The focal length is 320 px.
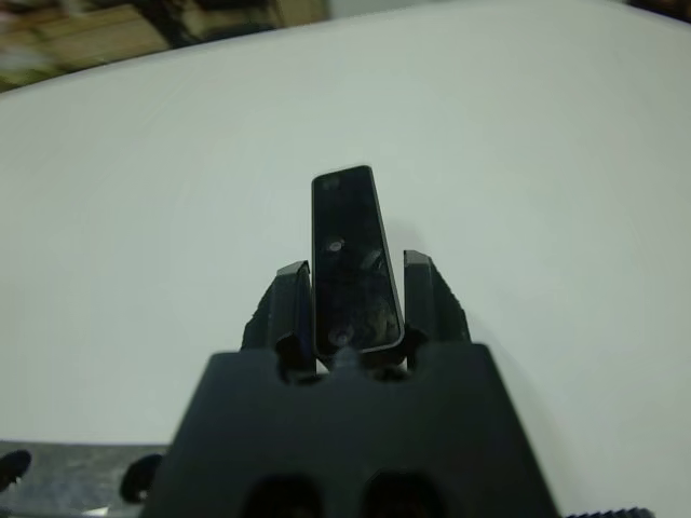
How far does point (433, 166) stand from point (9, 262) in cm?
28.0

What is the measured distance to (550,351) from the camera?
0.140 metres

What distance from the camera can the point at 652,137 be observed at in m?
0.234

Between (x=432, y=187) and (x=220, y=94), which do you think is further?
(x=220, y=94)

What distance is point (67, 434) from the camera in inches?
5.07

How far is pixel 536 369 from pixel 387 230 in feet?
0.341

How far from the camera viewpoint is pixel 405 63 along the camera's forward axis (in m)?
0.340

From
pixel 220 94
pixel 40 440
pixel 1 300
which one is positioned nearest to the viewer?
pixel 40 440

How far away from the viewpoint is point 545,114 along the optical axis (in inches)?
10.24

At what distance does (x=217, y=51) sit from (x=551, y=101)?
386 mm

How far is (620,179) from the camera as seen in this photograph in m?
0.207

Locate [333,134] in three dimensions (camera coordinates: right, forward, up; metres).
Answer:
(-0.019, 0.260, 0.116)

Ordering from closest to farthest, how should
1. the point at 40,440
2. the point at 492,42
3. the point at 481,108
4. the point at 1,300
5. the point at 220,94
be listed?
1. the point at 40,440
2. the point at 1,300
3. the point at 481,108
4. the point at 220,94
5. the point at 492,42

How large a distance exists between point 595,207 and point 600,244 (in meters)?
0.031

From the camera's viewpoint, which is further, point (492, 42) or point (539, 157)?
point (492, 42)

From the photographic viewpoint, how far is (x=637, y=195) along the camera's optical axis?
0.197 metres

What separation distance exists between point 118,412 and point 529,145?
29.4 cm

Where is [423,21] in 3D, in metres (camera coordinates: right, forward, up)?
(0.090, 0.423, 0.341)

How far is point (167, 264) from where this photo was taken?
0.600 feet

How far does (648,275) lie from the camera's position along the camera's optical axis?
0.526 ft

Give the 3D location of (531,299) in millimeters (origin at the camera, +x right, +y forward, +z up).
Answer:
(86, 156, -11)

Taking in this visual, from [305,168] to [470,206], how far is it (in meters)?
0.118

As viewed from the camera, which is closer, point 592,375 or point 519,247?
point 592,375
